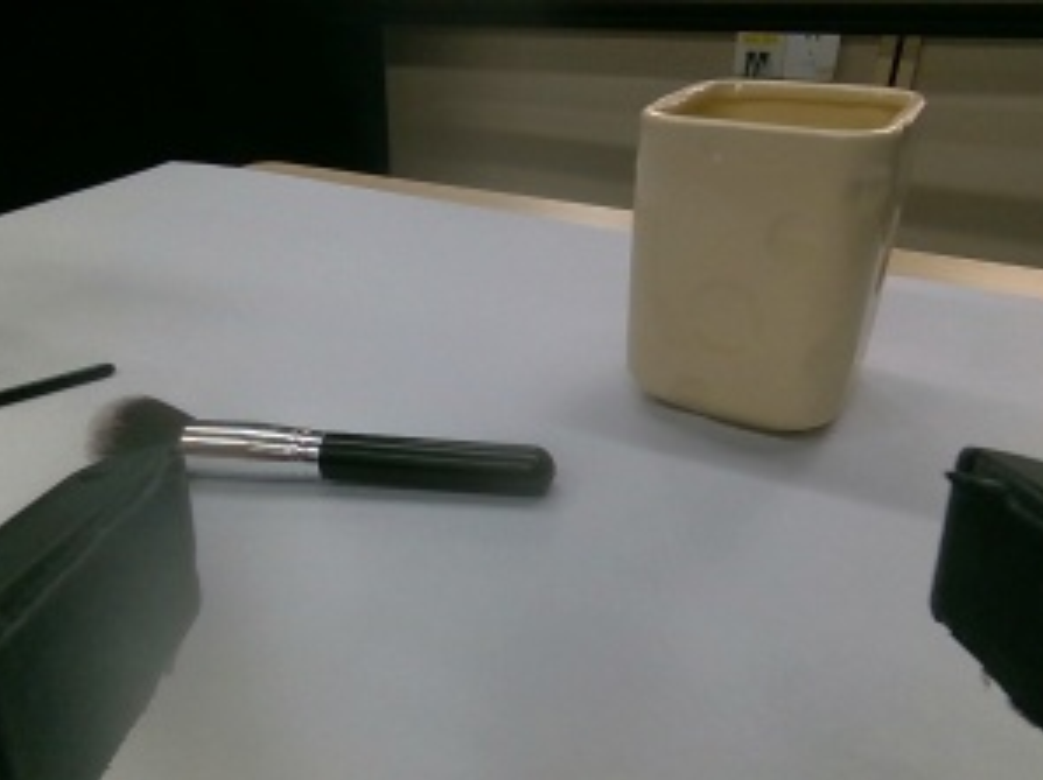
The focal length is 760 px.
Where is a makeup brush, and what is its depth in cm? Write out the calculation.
Location: (355, 459)
Endpoints: (96, 424), (552, 472)
Size in pixels = sqrt((552 - 96)^2 + (472 - 424)^2) = 459 px
True size ≈ 15.9 cm
Depth = focal length * true size / size in pixels = 760 * 15.9 / 459 = 26.3 cm
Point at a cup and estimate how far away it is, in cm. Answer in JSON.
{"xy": [775, 159], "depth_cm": 22.8}
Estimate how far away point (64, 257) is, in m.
0.481
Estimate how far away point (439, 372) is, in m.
0.331
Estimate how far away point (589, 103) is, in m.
1.539
